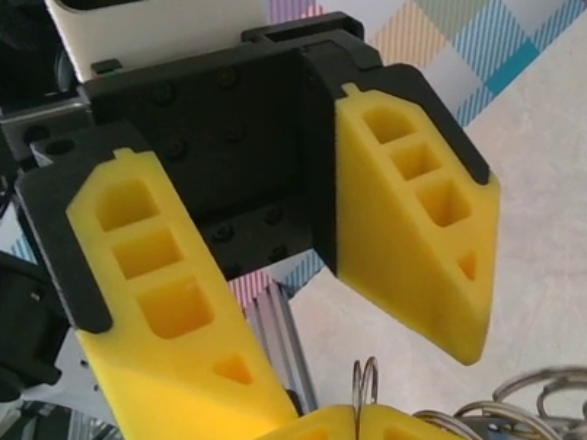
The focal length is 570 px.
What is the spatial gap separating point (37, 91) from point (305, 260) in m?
0.70

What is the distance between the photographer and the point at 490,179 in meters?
0.12

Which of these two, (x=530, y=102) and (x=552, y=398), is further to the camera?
(x=530, y=102)

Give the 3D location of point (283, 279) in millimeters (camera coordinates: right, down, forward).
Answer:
(-15, 95, 925)

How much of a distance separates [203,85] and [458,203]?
66 mm

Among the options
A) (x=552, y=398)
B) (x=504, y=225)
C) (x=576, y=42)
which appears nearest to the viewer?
(x=552, y=398)

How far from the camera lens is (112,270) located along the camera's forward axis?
103 mm

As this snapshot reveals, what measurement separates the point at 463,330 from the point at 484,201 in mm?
29

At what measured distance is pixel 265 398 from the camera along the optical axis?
9.4 centimetres

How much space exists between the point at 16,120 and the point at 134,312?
0.06 meters

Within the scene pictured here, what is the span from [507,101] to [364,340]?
35.8 centimetres

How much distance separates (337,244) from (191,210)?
0.04 metres

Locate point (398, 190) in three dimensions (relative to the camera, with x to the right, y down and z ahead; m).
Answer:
(0.023, -0.006, 0.121)

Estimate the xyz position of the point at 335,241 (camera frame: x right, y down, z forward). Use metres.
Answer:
(0.012, 0.006, 0.161)

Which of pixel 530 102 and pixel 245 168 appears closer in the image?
pixel 245 168

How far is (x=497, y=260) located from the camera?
1.977ft

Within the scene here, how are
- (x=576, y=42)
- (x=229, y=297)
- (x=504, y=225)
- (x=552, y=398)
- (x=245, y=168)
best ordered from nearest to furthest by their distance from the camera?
(x=229, y=297), (x=245, y=168), (x=552, y=398), (x=504, y=225), (x=576, y=42)

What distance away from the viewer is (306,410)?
0.71m

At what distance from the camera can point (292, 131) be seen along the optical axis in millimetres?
158

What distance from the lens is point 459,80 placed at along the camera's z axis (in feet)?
2.61

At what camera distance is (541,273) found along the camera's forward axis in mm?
552

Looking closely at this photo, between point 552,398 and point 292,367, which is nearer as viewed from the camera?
point 552,398

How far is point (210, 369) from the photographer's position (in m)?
0.10
